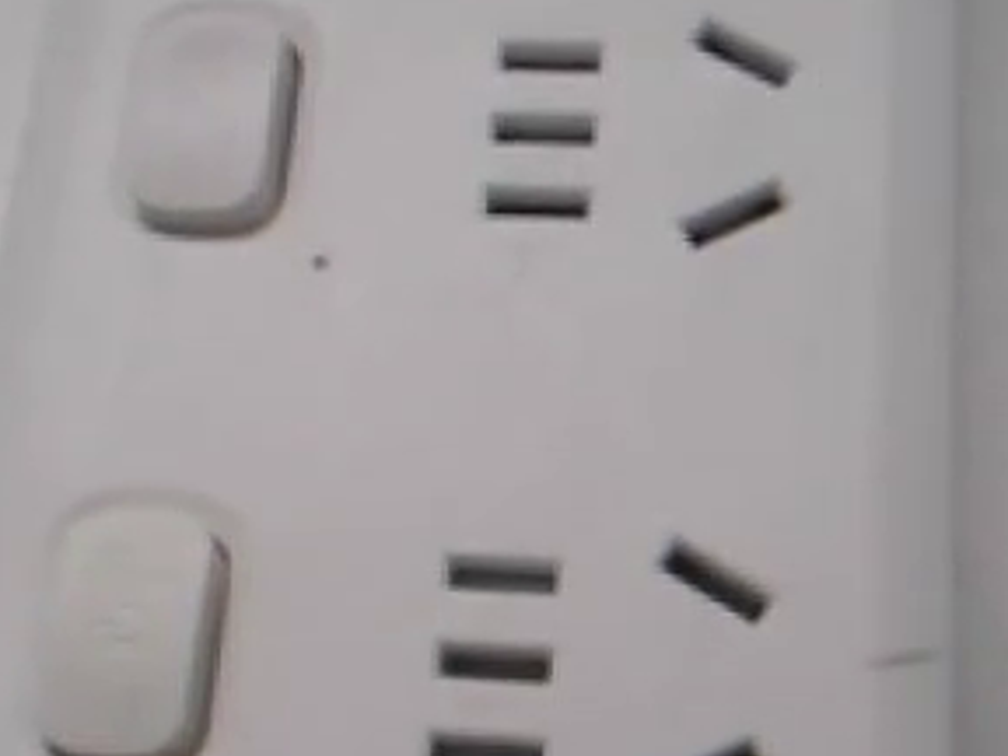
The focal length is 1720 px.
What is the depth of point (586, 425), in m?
0.120
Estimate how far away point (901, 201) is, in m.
0.124
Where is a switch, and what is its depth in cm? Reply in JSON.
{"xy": [218, 64], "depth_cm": 13.3}
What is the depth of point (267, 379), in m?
0.124
